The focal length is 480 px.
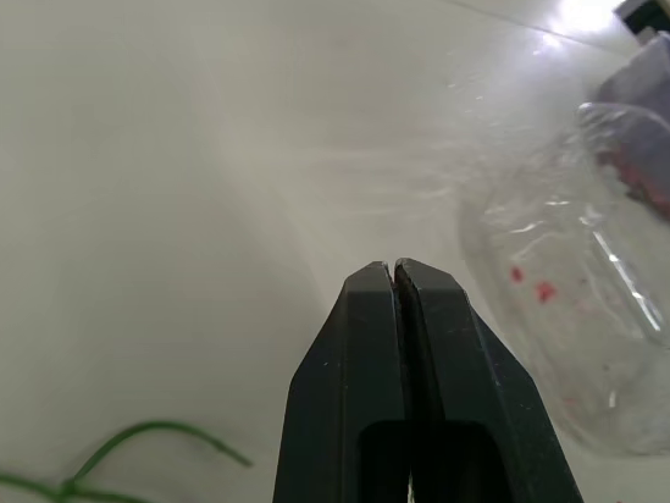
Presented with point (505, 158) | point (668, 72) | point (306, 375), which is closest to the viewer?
point (306, 375)

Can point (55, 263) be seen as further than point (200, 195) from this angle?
No

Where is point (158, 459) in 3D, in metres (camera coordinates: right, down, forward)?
(-0.044, 0.052, 0.122)

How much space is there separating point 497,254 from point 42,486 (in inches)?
8.30

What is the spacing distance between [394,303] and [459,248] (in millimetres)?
164

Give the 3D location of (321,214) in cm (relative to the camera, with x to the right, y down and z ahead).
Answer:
(-0.5, -1.5, 19.4)

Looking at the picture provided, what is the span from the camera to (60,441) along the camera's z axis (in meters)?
0.114

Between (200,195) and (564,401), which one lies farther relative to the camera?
(564,401)

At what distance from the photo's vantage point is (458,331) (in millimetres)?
69

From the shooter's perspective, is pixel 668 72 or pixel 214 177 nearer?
pixel 214 177

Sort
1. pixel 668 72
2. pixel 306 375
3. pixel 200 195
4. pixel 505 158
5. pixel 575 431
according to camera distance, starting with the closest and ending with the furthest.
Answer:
pixel 306 375, pixel 200 195, pixel 575 431, pixel 505 158, pixel 668 72

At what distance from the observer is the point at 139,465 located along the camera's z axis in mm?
119

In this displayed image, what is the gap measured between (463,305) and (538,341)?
0.598 ft

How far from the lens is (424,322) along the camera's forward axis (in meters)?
0.070

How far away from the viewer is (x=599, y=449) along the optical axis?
0.717ft

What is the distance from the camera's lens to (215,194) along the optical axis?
170mm

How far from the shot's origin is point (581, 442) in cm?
21.4

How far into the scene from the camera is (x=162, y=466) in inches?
4.78

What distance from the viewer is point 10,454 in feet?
0.354

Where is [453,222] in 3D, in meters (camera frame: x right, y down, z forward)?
(0.059, -0.015, 0.239)

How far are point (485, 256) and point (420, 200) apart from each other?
4.4cm

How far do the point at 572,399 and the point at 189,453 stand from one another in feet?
0.598

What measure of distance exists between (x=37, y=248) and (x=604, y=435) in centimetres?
24.6
